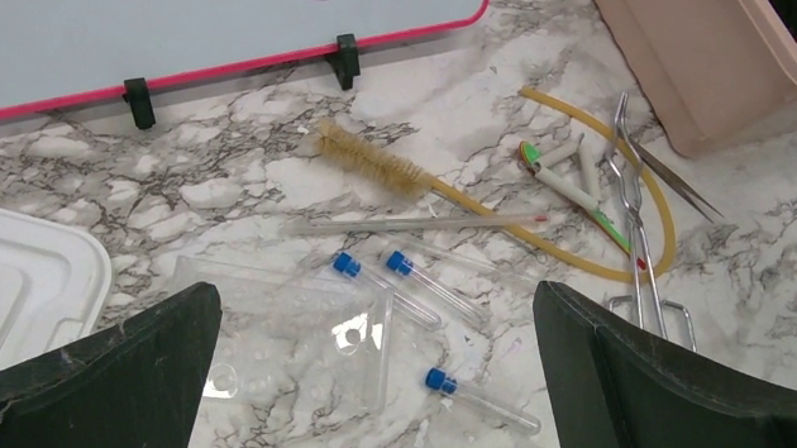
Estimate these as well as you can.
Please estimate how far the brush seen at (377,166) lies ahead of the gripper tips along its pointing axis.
0.206 m.
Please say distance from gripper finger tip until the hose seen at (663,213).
0.400 m.
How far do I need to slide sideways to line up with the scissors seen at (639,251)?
Right 0.202 m.
